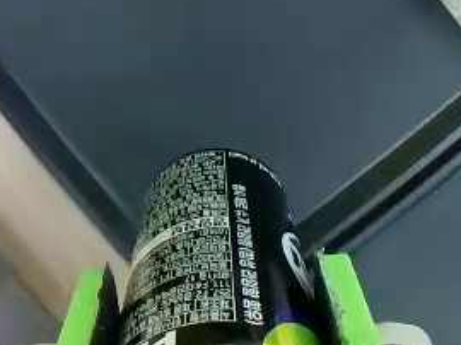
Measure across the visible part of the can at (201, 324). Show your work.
Real span: about 4.1 cm
Edge pixels: (122, 324), (318, 324)
Span in pixels = 318 - 122 = 196 px
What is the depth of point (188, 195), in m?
0.161
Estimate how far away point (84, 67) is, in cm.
30.6
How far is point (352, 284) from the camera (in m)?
0.127
